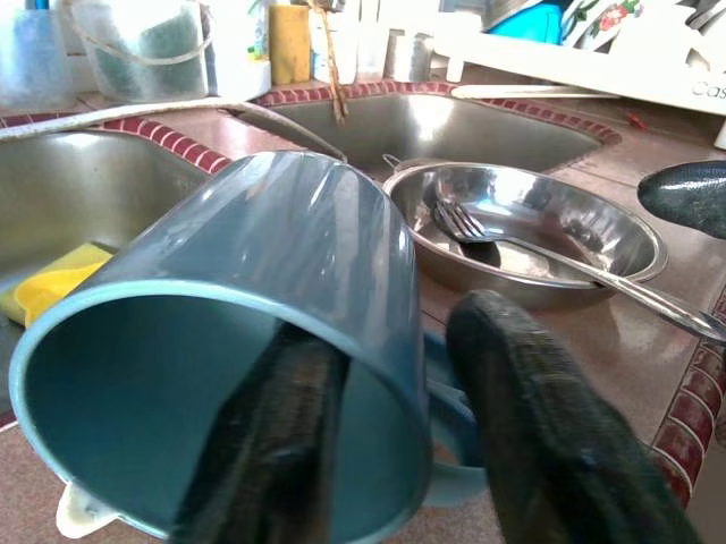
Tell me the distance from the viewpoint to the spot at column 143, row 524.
Approx. 11 cm.
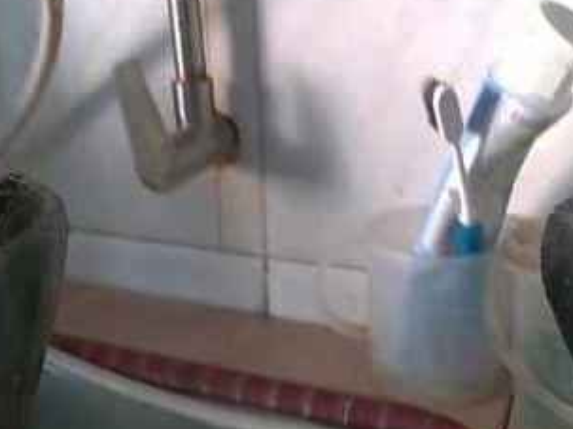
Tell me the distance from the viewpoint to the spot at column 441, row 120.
Approx. 29 cm.
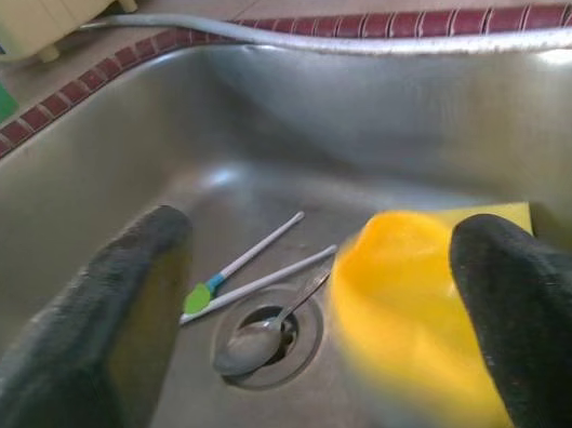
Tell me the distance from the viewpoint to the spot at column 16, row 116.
Approx. 36 cm.
